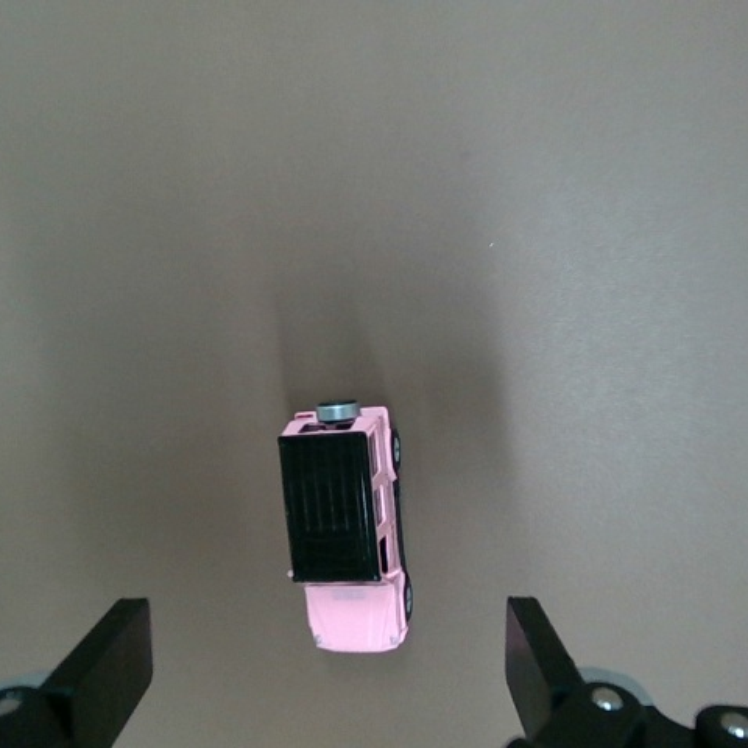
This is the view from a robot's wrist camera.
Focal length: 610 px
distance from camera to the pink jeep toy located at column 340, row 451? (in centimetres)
Looking through the camera, the pink jeep toy is about 27.6 centimetres away.
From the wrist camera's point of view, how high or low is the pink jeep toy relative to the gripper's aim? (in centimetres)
On the wrist cam picture, the pink jeep toy is away from where the fingers aim, vertically, by 2.0 centimetres up.
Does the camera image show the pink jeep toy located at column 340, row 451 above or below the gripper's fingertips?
In the camera image, the pink jeep toy located at column 340, row 451 is above the gripper's fingertips.
